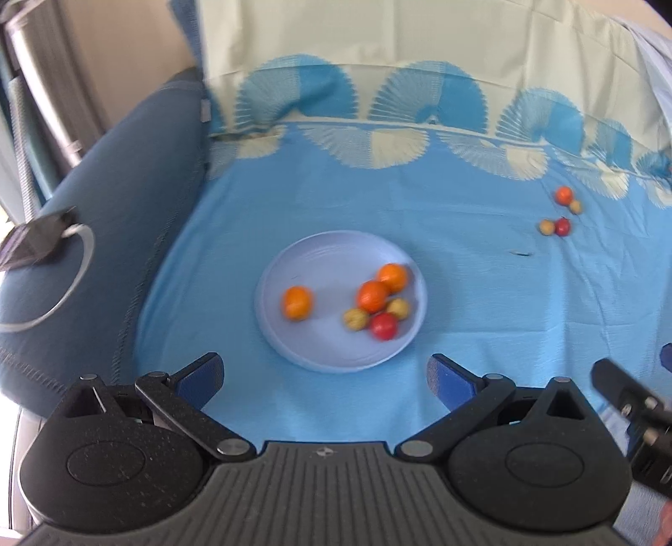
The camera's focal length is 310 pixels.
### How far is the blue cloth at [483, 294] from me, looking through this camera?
~37.8 cm

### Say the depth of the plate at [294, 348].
~33.8 cm

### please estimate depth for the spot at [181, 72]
~63.0 cm

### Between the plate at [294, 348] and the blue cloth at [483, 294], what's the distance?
~25.2 cm

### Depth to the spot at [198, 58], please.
~52.3 cm

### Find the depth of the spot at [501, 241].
~42.8 cm

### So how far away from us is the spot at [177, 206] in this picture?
~46.3 cm

